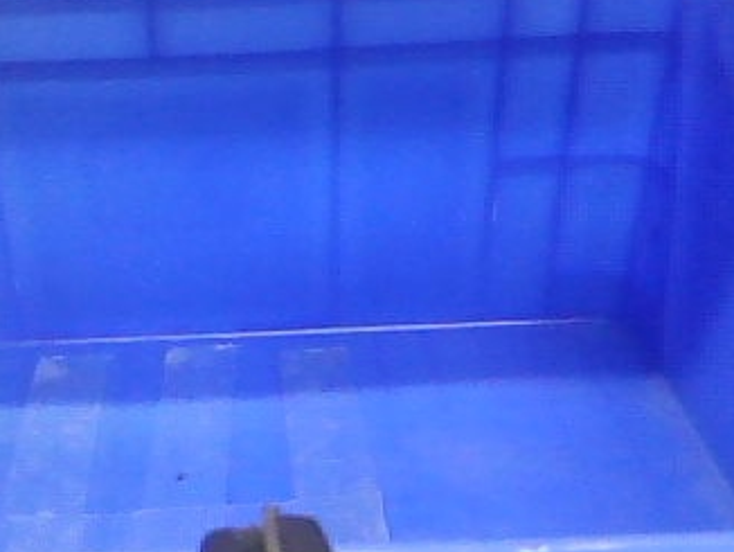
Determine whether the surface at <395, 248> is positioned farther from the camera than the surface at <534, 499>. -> Yes
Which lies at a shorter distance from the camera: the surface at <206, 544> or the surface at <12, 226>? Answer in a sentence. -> The closer one is the surface at <206, 544>.
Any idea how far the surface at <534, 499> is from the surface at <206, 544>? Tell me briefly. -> Somewhere around 11.5 inches.
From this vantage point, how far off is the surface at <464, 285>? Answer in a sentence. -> I'd say 18.3 inches.
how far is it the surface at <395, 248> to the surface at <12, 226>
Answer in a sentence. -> My estimate is 6.1 inches.
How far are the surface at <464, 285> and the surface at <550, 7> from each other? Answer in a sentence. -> I get 4.5 inches.
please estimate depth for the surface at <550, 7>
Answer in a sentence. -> The surface at <550, 7> sits about 16.3 inches away.
